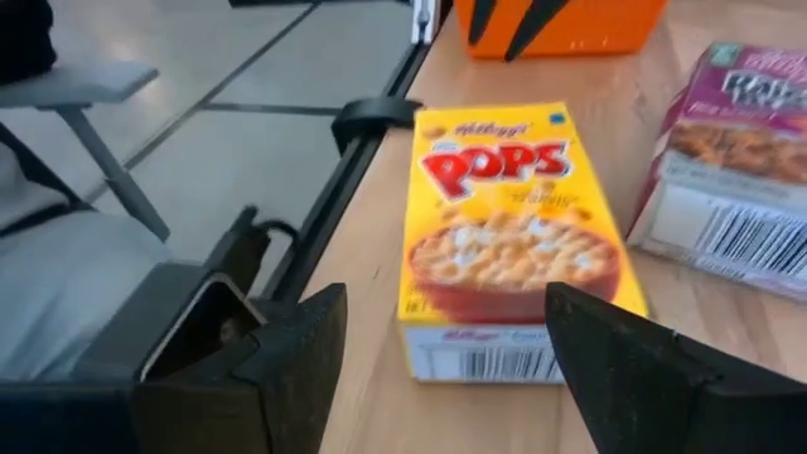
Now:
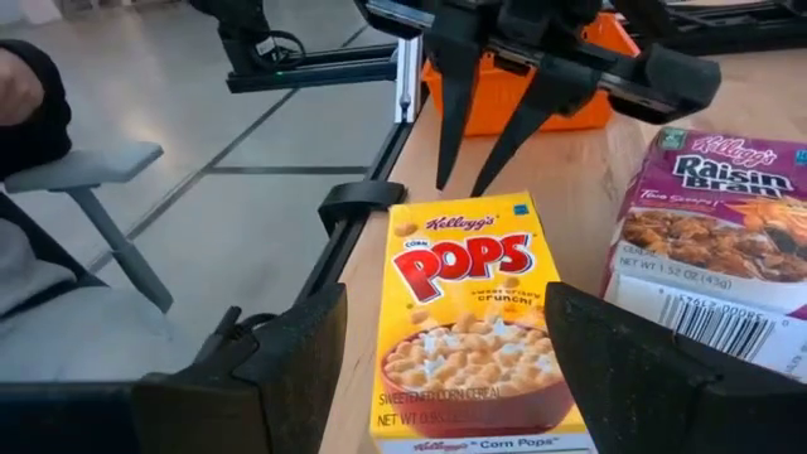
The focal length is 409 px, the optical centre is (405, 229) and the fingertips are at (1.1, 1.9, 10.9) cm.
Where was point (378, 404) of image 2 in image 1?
[407, 293]
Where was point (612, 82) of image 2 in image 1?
out of view
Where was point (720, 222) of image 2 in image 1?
[777, 135]
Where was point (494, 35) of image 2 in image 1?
out of view
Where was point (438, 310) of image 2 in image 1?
[469, 208]
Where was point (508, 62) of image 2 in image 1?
out of view
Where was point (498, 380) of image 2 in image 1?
[534, 275]
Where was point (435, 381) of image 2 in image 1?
[467, 273]
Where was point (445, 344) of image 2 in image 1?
[477, 240]
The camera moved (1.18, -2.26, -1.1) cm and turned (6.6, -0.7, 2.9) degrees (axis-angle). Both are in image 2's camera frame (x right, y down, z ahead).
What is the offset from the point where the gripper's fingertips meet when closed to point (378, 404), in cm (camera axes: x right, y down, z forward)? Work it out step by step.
Same point in image 1: (407, 293)
Lens distortion: small
Corrected for the turn = (407, 293) rotated by (-6.6, 0.7, -2.9) degrees = (417, 342)
Shift in y = 342 − 404 = -62 px
Pixels from centre = 342 − 229 = 113 px
Depth = (focal length × move down − pixels from centre × move ahead) ÷ shift = (409 × (-2.26) − 113 × (-1.1)) ÷ (-62) = (-924.34 − (-124.3)) ÷ (-62) = -800.04 ÷ (-62) = 12.9 cm
Right of the camera = (x − centre x) × depth ÷ focal length = (378 − 405) × 12.9 ÷ 409 = -0.9 cm
Down from the camera = (y − centre y) × depth ÷ focal length = (404 − 229) × 12.9 ÷ 409 = 5.5 cm
From the fingertips = (right, down, depth) − fingertips = (-0.9, 5.5, 12.9) − (1.1, 1.9, 10.9) = (-2.0, 3.6, 2.0) cm
If I closed now, would that point be between the fingertips? no
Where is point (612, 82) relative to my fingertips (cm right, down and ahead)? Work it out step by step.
Same point in image 1: out of view, so can't triangulate
Depth ≈ 20.4 cm
Right of the camera = (x − centre x) × depth ÷ focal length = (612 − 405) × 20.4 ÷ 409 = 10.3 cm
Down from the camera = (y − centre y) × depth ÷ focal length = (82 − 229) × 20.4 ÷ 409 = -7.3 cm
From the fingertips = (right, down, depth) − fingertips = (10.3, -7.3, 20.4) − (1.1, 1.9, 10.9) = (9.2, -9.2, 9.5) cm
If I closed now, would that point be between the fingertips? no
